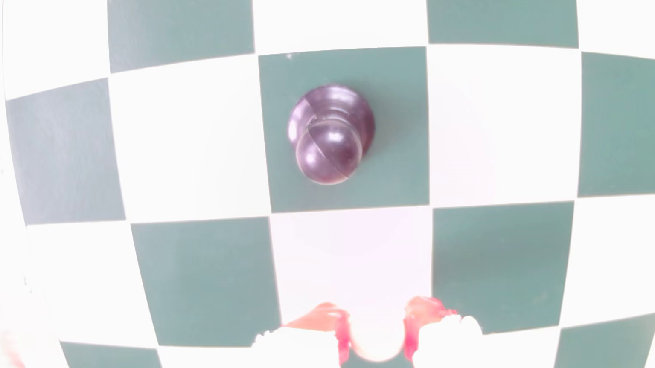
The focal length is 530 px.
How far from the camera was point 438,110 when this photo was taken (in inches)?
4.47

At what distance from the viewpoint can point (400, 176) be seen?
118mm

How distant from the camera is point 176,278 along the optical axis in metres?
0.128

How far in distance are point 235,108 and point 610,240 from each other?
100 millimetres

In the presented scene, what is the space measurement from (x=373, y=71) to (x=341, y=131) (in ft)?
0.073

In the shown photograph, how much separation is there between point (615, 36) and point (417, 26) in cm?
5.0

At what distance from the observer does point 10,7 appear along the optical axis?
0.350 feet

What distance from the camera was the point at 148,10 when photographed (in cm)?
10.8

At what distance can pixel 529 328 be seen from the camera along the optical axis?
12.9 centimetres

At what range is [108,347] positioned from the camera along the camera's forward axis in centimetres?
13.6

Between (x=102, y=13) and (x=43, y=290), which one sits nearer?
(x=102, y=13)

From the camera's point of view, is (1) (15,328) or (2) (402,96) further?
(1) (15,328)

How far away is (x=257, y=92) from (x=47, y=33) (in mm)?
60

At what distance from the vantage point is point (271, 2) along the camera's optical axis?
107 millimetres

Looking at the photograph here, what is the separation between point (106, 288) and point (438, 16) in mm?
109

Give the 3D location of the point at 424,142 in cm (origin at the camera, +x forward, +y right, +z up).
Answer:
(11.6, 2.1, 0.9)

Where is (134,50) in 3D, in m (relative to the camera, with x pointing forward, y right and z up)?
(0.111, -0.045, 0.031)

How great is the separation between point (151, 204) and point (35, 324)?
0.065m

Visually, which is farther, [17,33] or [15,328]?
[15,328]

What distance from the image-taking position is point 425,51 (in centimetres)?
11.0

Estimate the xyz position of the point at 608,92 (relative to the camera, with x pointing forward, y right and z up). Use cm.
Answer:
(11.0, 6.7, 2.3)
